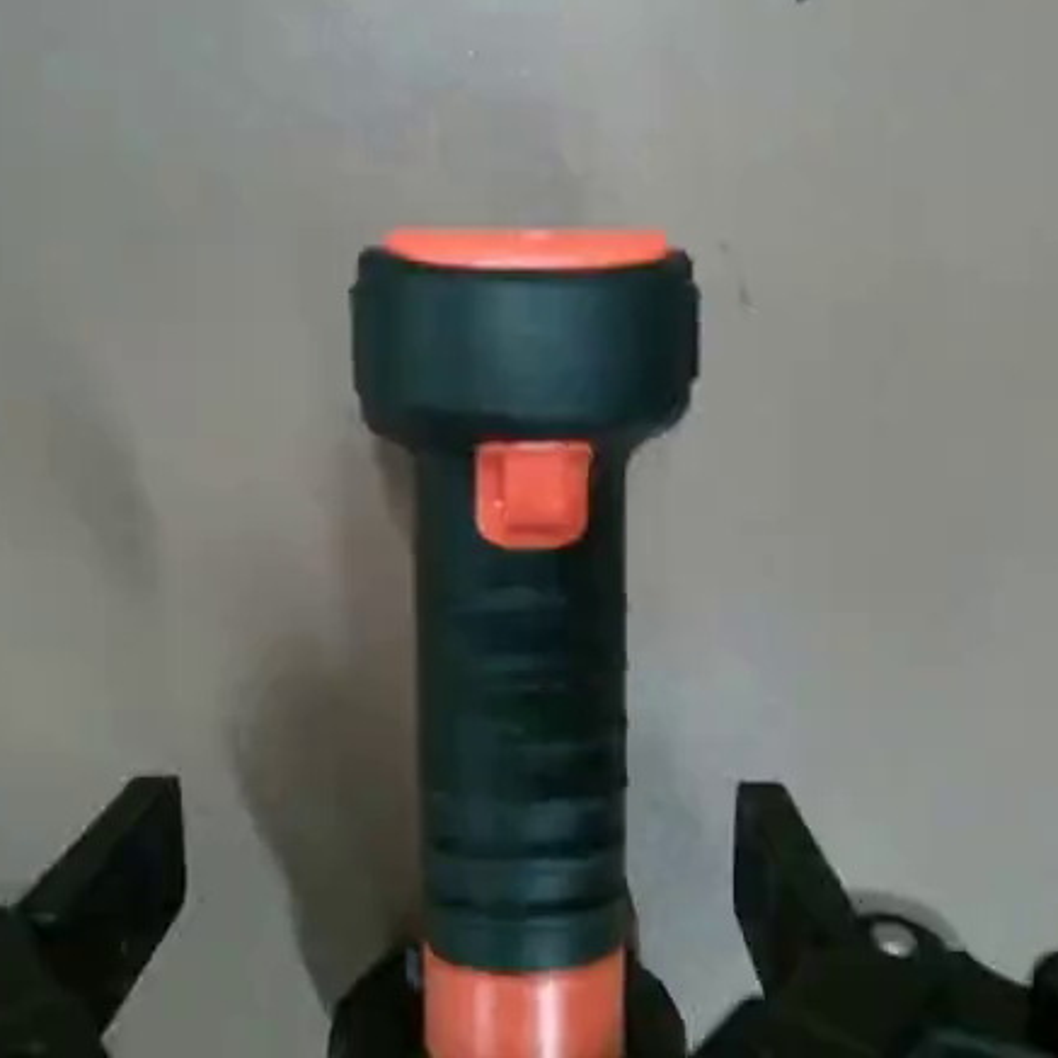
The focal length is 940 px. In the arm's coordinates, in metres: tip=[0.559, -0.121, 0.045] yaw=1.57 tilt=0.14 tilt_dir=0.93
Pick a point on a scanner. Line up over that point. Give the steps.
Scanner: pixel (526, 744)
Going straight down, the gripper lands at: (465, 794)
Error right in the image ≈ 0.008 m
Error up in the image ≈ 0.019 m
Image right, in the arm's axes = (cos(yaw), sin(yaw)) = (cos(1.57), sin(1.57)) = (0.001, 1.000)
Image up, in the arm's axes = (-sin(yaw), cos(yaw)) = (-1.000, 0.001)
Move = error right * image right + error up * image up = 0.008 * (0.001, 1.000) + 0.019 * (-1.000, 0.001) = (-0.019, 0.008) m
Target = tip + move = (0.559, -0.121) + (-0.019, 0.008) = (0.540, -0.113) m
Distance to move = sqrt((-0.019)^2 + 0.008^2) = 0.021 m
Already lined up (within 0.02 m)? 0.021 >= 0.02, so no
